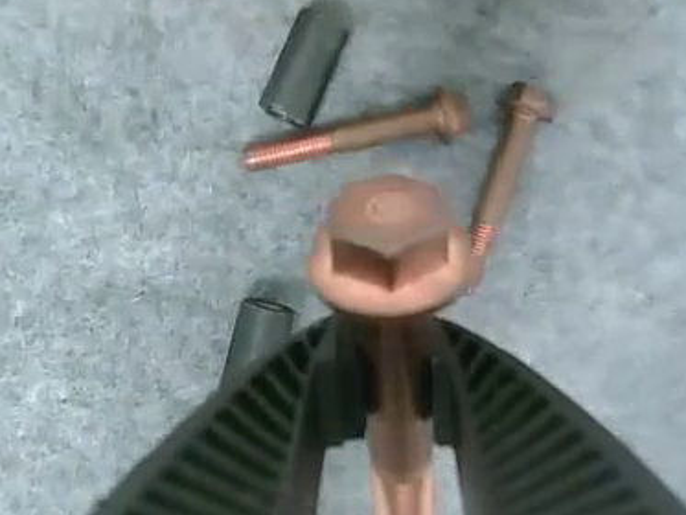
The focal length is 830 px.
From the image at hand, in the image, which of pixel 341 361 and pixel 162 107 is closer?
pixel 341 361

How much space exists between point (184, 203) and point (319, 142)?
47mm

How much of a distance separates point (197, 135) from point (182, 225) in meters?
0.03

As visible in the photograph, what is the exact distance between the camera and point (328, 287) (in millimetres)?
112

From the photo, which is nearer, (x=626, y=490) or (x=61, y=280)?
(x=626, y=490)

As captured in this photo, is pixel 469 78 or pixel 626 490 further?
pixel 469 78

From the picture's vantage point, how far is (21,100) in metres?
0.26

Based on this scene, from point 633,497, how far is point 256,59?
212mm

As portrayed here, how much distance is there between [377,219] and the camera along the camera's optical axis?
11.2cm

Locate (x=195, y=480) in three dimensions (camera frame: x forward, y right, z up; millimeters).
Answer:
(95, -16, -24)

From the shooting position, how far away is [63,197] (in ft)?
0.88

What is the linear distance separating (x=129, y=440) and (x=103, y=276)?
5.3 cm

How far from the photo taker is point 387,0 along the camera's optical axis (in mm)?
274

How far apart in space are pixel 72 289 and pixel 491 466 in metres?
0.20

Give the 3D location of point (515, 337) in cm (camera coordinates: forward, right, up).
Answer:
(29.3, 6.1, -2.9)

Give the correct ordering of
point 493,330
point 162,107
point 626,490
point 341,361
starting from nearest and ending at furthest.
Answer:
point 626,490 → point 341,361 → point 162,107 → point 493,330

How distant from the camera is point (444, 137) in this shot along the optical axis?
272 mm

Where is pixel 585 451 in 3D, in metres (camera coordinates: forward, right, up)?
(0.095, 0.028, -0.022)

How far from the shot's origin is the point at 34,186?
26.5 centimetres

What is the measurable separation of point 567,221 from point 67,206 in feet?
0.55

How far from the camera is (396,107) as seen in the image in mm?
278

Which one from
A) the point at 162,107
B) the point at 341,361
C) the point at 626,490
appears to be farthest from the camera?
the point at 162,107

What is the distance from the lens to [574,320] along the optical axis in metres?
0.30
